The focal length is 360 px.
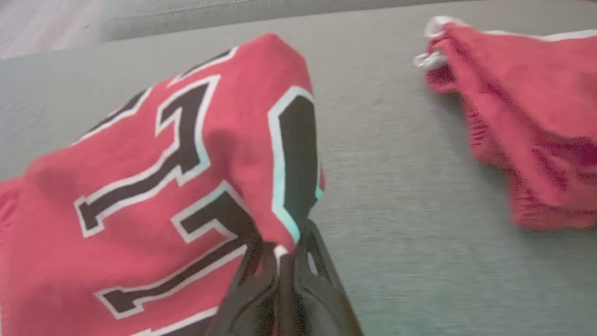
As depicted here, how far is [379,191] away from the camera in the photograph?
0.196m

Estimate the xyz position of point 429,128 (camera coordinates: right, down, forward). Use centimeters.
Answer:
(8.0, -2.4, 22.5)

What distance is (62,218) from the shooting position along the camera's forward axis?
11.1 centimetres

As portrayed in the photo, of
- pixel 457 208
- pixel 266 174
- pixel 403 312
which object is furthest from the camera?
pixel 457 208

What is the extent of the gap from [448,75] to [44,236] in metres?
0.228

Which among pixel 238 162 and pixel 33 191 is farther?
pixel 33 191

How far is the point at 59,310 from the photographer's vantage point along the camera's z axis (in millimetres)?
105

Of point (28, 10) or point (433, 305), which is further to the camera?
point (28, 10)

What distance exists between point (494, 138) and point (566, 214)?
0.047 m

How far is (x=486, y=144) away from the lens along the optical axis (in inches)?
7.42

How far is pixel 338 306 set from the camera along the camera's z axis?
0.225ft

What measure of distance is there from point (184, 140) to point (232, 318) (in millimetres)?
47

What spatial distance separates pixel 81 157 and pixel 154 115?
31 millimetres

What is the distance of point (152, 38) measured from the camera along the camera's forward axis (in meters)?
0.346

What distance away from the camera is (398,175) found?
20.3 centimetres

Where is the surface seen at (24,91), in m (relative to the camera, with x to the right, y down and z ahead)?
(-0.229, -0.065, 0.292)

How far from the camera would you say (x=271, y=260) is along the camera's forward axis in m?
0.080

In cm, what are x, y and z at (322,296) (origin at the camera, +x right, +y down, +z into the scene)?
(0.5, 2.6, 7.1)

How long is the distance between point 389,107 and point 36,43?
4.733 feet

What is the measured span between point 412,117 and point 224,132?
6.79 inches

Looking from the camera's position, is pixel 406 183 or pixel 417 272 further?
pixel 406 183

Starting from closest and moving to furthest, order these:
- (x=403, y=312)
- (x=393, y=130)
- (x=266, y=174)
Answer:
(x=266, y=174), (x=403, y=312), (x=393, y=130)

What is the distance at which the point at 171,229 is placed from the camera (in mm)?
98
